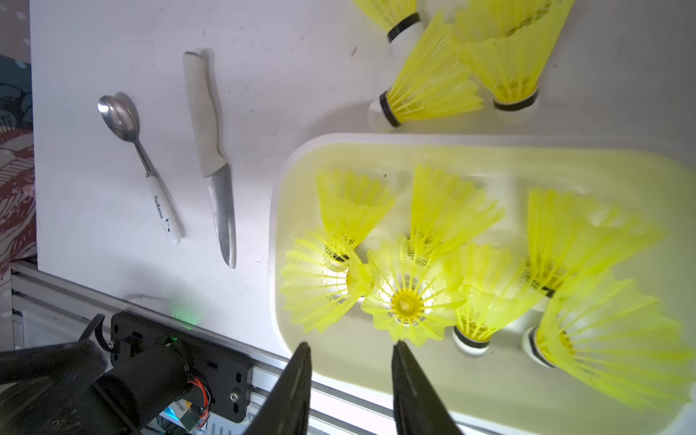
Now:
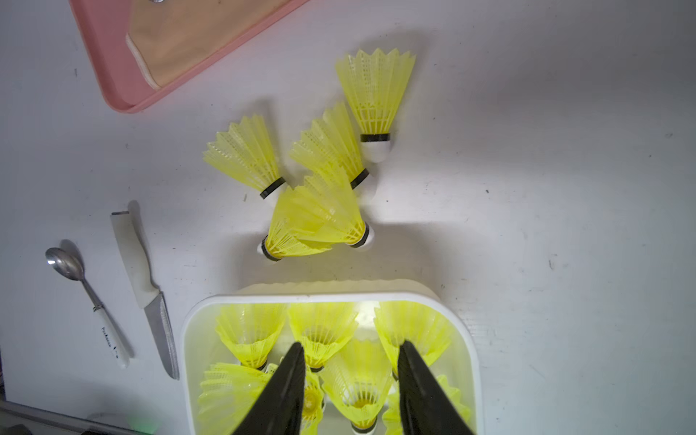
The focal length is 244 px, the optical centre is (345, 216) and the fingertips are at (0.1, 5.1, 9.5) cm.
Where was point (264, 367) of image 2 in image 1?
[358, 250]
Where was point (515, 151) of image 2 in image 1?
out of view
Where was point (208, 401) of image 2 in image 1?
[292, 276]
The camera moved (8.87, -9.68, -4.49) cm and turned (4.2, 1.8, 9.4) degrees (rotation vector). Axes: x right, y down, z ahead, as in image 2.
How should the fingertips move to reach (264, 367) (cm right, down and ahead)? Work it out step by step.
In image 1: (358, 250)
Lens distortion: small, but non-square pixels can throw off triangulation
Depth by eye ≈ 25.0 cm
Right of the camera ≈ -8.3 cm
Down from the camera ≈ 14.4 cm
Offset = (right, down, depth) - fingertips = (-8.3, 14.4, 25.0) - (0.1, 5.1, 9.5) = (-8.4, 9.3, 15.5) cm
If I closed now, would that point be between the fingertips? no
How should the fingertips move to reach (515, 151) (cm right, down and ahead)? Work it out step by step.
In image 1: out of view, so can't triangulate
Depth by eye ≈ 20.7 cm
Right of the camera ≈ 14.4 cm
Down from the camera ≈ -5.1 cm
Offset = (right, down, depth) - fingertips = (14.4, -5.1, 20.7) - (0.1, 5.1, 9.5) = (14.3, -10.2, 11.2) cm
If I closed now, would that point be between the fingertips? no
